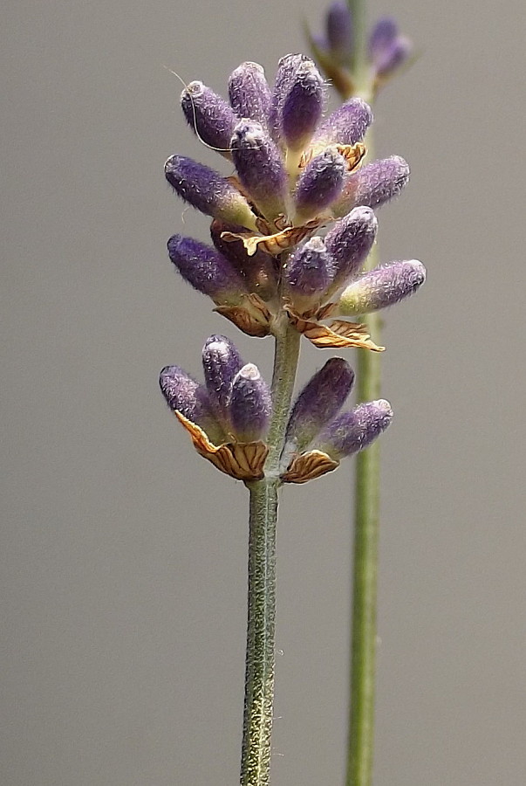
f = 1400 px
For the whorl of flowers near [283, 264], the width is 1.5 centimetres.
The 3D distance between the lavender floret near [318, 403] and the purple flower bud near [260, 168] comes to 1.5 centimetres.
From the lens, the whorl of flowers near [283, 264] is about 8.4 centimetres away.
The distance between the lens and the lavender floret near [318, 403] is 8.5 centimetres.
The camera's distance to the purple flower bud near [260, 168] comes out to 8.1 centimetres.
